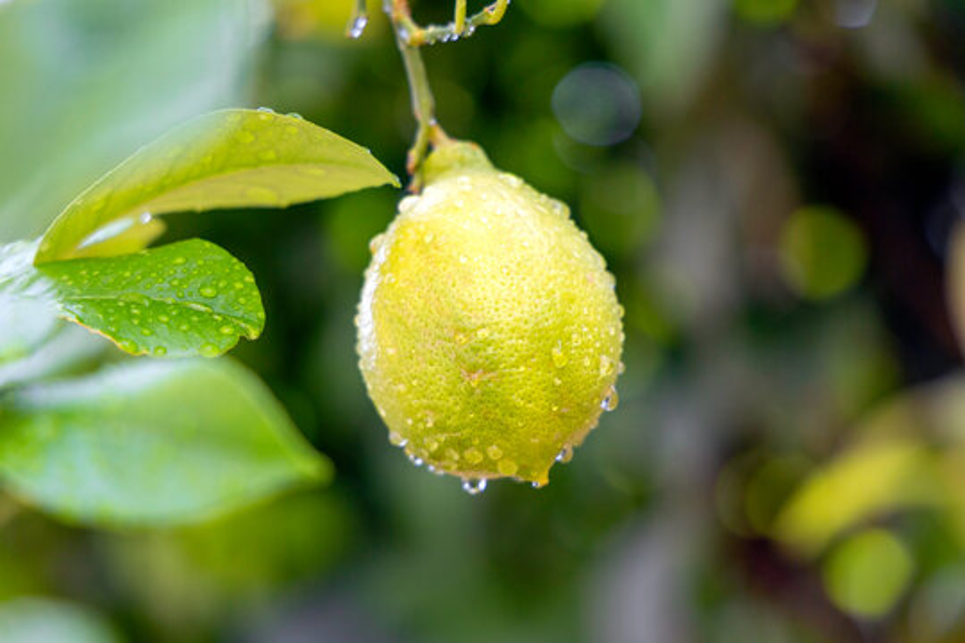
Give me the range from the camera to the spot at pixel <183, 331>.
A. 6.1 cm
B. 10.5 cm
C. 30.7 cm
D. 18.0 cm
C
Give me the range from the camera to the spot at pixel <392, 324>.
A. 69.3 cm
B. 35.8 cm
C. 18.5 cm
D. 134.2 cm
B
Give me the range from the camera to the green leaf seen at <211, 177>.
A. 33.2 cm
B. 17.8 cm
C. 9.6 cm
A
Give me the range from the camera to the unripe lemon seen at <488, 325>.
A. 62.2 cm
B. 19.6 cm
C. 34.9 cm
C
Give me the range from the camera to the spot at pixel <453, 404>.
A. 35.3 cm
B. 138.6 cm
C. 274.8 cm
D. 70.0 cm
A
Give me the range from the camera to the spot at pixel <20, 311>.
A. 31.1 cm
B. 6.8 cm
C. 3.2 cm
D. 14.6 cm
A
